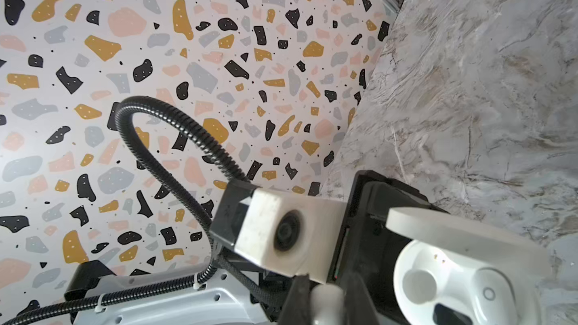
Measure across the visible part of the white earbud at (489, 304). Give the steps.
True size: about 1.5 cm
Endpoints: (474, 308), (514, 299)
Size in pixels = sqrt((514 - 474)^2 + (308 - 299)^2) = 41 px
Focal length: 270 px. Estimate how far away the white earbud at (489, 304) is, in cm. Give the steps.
Distance = focal length * true size / size in pixels = 270 * 1.5 / 41 = 9.9 cm
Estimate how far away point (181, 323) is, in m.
0.277
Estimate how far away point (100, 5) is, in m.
0.522
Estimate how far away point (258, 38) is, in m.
0.669
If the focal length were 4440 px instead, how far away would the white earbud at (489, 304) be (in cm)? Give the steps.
Distance = focal length * true size / size in pixels = 4440 * 1.5 / 41 = 162.4 cm
